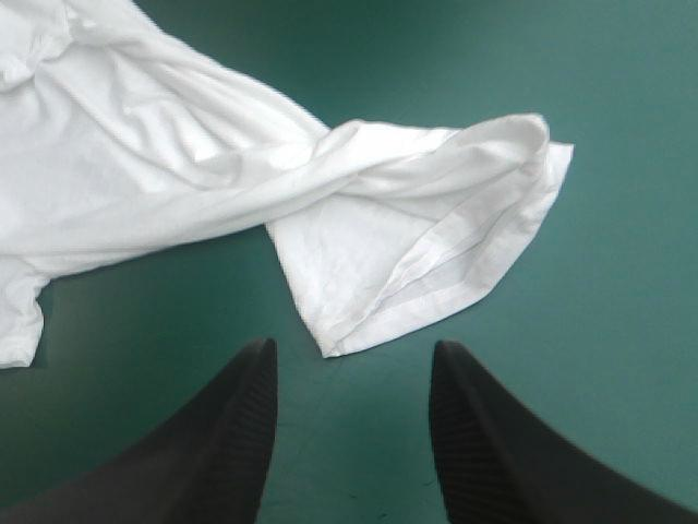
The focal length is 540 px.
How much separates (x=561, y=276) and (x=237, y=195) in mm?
226

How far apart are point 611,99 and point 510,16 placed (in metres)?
0.101

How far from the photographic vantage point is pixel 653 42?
408 millimetres

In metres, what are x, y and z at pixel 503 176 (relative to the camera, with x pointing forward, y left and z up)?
(0.379, -0.109, 0.042)

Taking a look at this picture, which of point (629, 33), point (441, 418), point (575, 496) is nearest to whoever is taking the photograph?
point (575, 496)

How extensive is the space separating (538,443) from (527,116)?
1.092ft

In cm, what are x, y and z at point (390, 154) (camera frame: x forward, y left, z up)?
(38.8, -3.1, 5.9)

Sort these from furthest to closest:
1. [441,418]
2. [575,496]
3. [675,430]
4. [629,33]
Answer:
[629,33] > [675,430] > [441,418] > [575,496]

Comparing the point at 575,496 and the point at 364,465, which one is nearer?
the point at 575,496

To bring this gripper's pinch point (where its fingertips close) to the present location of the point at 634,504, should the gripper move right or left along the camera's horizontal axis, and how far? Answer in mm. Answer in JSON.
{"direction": "right", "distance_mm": 32}

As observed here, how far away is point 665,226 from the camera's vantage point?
1.181ft

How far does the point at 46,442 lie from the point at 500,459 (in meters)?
0.351

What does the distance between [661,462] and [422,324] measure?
156 millimetres

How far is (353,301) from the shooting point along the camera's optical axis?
1.167ft

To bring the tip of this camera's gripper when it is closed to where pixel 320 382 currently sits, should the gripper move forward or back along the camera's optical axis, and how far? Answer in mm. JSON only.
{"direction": "forward", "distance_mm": 219}

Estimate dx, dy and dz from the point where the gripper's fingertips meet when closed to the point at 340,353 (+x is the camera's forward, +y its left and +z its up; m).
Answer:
(0.223, 0.006, -0.043)

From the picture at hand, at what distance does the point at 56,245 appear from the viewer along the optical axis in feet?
1.245

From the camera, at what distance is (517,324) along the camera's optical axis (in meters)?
0.345

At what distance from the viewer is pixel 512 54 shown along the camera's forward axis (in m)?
0.412

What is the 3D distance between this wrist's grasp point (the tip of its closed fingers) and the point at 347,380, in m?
0.226

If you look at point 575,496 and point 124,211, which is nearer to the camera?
point 575,496

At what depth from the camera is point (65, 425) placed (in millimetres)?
342

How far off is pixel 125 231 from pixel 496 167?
0.265m

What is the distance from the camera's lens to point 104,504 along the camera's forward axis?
0.061 m

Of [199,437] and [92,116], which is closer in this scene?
[199,437]

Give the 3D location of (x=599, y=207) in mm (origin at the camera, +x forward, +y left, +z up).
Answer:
(367, -170, 19)

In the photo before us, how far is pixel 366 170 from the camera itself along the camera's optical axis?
0.385m
